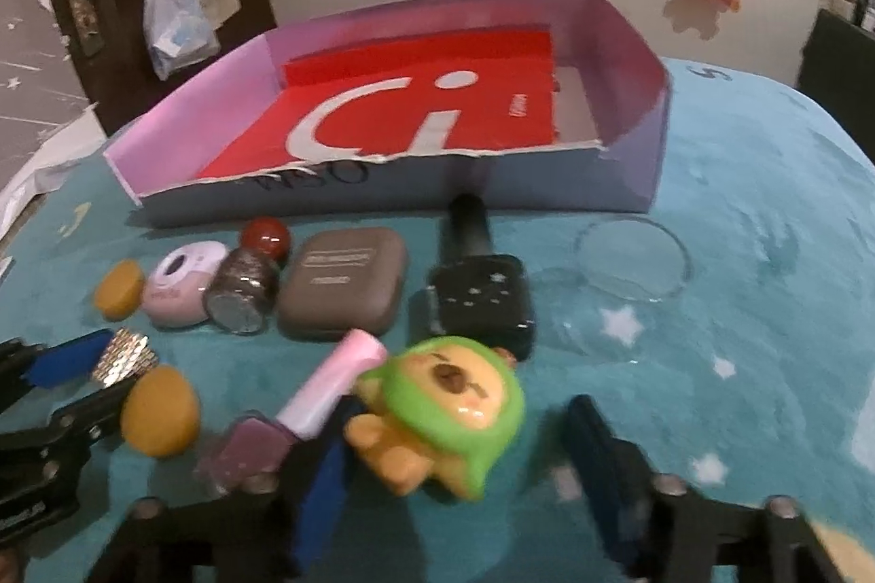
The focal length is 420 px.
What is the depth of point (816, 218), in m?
0.164
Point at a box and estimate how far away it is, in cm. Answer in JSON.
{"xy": [611, 113], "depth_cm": 24.0}
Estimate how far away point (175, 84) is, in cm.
78.4
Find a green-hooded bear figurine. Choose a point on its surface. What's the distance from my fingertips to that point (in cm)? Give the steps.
Where the fingertips would meet: pixel (466, 412), depth ≈ 12.9 cm
Green-hooded bear figurine: pixel (445, 403), depth ≈ 9.5 cm
Ahead = object depth - fingertip depth = 9.5 - 12.9 = -3.4 cm
Right of the fingertips ≈ -0.5 cm
Down from the fingertips ≈ -1.2 cm
Total distance = sqrt(ahead^2 + right^2 + down^2) = sqrt((-3.4)^2 + (-0.5)^2 + (-1.2)^2) = 3.6 cm
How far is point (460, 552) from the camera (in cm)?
10.0
